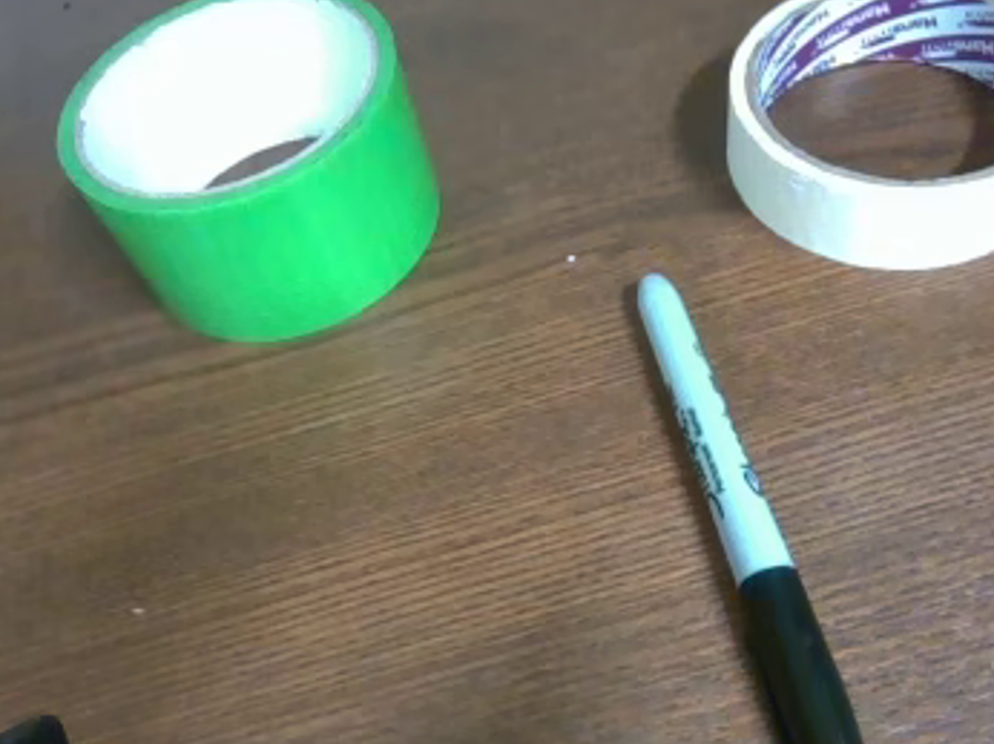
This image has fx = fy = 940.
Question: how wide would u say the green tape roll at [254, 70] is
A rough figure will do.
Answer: The green tape roll at [254, 70] is roughly 8 centimetres across.

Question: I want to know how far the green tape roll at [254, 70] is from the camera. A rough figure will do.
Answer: Relative to the camera, the green tape roll at [254, 70] sits at a depth of 27 centimetres.

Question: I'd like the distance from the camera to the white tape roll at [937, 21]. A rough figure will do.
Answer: Relative to the camera, the white tape roll at [937, 21] sits at a depth of 26 centimetres.

